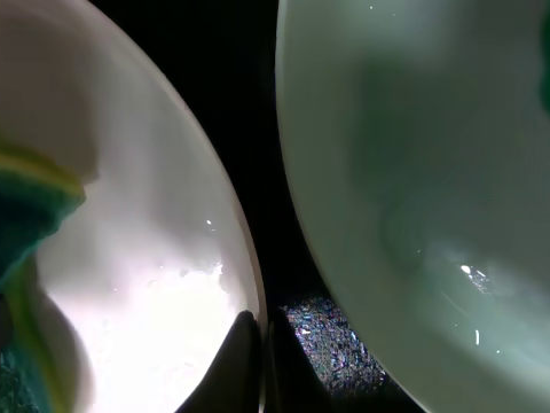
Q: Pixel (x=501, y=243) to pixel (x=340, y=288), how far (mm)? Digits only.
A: 40
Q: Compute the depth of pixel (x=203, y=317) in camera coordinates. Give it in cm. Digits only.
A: 10.6
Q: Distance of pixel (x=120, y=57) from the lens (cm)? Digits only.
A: 9.4
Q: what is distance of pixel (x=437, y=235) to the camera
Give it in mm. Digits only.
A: 95
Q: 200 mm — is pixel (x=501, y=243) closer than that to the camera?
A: Yes
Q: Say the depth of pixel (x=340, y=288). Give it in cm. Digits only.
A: 9.6
